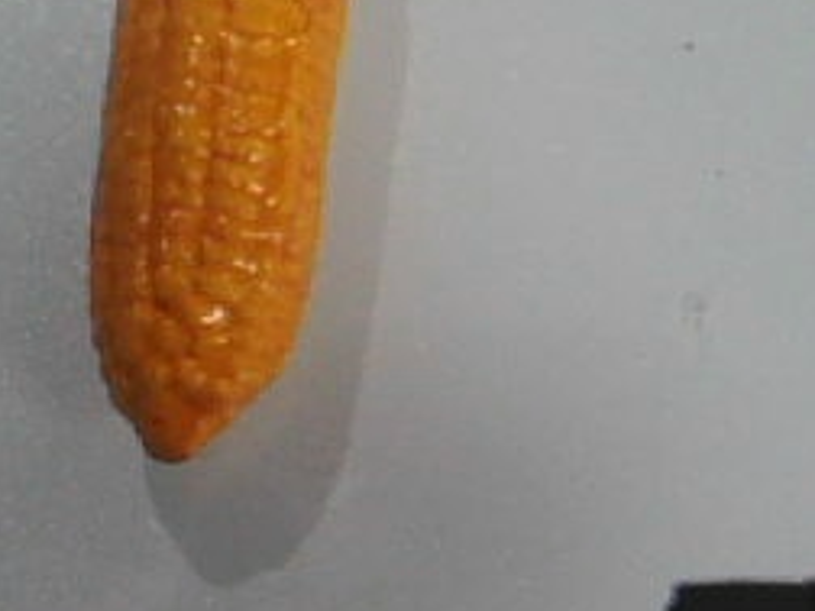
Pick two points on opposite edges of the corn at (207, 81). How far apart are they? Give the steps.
Real size ≈ 3.9 cm
Edges: (110, 72), (335, 94)
Apparent size = sqrt((335 - 110)^2 + (94 - 72)^2) = 226 px
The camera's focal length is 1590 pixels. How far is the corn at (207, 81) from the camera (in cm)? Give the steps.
Depth = focal length * real size / apparent size = 1590 * 3.9 / 226 = 27.4 cm
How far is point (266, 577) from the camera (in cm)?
27.9
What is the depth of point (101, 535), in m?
0.283
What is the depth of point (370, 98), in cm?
30.5
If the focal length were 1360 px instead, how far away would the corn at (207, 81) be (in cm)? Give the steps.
Depth = focal length * real size / apparent size = 1360 * 3.9 / 226 = 23.5 cm
